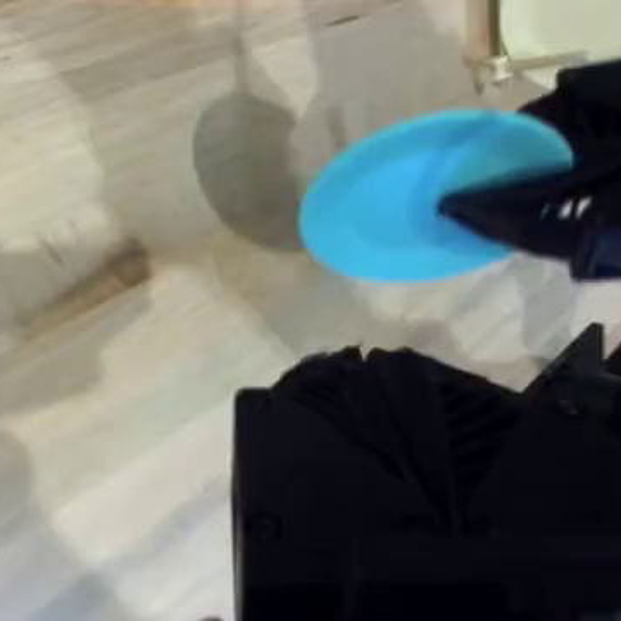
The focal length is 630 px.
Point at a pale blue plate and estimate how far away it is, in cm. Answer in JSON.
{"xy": [380, 235], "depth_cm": 28.8}
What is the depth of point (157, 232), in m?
0.323
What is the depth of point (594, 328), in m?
0.691
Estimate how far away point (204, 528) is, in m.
0.389
